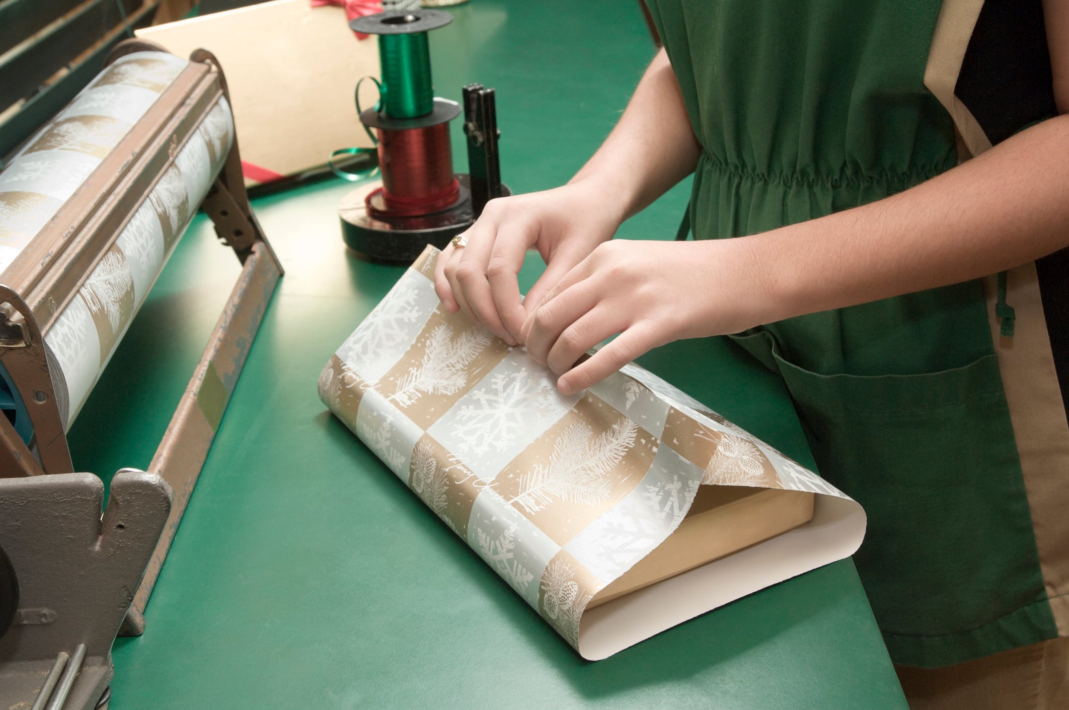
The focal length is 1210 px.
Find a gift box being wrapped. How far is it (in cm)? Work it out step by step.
Pixel: (580, 473)
Edge pixels: (331, 362), (840, 558)
Size in pixels = √((840 − 331)² + (558 − 362)²) = 545 px
True size ≈ 35.0 cm
Depth = focal length × true size / size in pixels = 1210 × 35.0 / 545 = 77.7 cm
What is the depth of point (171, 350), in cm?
106.6
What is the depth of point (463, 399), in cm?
83.9
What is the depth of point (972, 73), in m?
0.791
